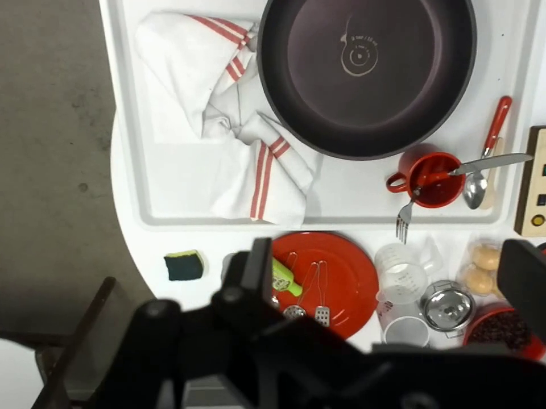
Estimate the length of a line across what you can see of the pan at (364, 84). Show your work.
True size ≈ 29.6 cm
Opposite edges: (260, 80), (468, 80)
Apparent size = 468 − 260 = 208 px
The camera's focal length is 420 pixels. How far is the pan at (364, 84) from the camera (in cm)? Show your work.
Distance from the camera = focal length × true size ÷ apparent size = 420 × 29.6 ÷ 208 = 59.8 cm
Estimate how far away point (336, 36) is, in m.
0.622
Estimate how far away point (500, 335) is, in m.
0.763
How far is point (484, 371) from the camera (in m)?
0.091
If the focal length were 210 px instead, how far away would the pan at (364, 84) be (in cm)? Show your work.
Distance from the camera = focal length × true size ÷ apparent size = 210 × 29.6 ÷ 208 = 29.9 cm
